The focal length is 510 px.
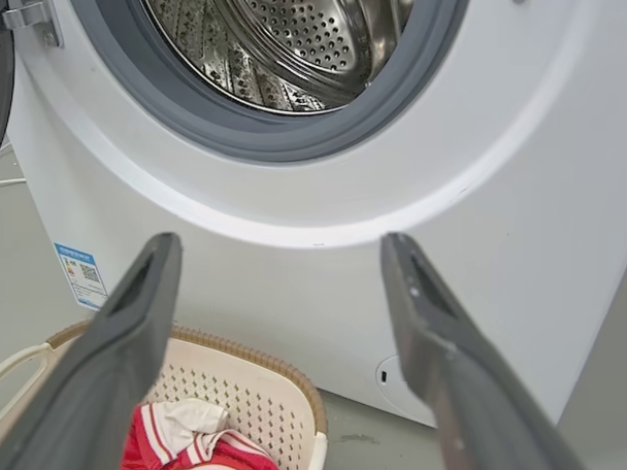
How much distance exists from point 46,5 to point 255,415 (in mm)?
449

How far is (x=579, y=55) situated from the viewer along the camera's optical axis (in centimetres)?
30.3

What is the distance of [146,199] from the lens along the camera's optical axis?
51.8 cm

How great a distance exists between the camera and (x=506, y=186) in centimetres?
36.6

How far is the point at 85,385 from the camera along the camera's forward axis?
0.243 ft

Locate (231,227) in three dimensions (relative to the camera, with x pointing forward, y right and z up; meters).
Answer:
(0.503, -0.082, 0.008)

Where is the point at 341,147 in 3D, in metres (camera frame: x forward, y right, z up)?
(0.422, 0.023, 0.073)

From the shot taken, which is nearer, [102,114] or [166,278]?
[166,278]

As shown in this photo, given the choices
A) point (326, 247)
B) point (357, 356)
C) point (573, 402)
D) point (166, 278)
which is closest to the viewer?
point (166, 278)

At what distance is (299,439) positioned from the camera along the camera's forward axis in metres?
0.50

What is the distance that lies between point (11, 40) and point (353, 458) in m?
0.55

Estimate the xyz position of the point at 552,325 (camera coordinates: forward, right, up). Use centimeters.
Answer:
(42.5, 19.0, -7.2)

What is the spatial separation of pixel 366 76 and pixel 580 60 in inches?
19.52

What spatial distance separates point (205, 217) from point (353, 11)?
40.6 cm

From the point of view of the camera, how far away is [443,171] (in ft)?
1.30

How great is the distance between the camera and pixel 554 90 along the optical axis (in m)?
0.32

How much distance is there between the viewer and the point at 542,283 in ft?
1.32

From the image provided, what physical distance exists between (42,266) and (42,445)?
904 mm

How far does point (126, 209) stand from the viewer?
0.54 meters

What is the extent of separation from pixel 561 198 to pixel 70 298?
707 mm

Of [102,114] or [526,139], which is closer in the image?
[526,139]

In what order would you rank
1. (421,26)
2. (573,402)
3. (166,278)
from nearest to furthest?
(166,278) → (421,26) → (573,402)

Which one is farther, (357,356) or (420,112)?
(357,356)
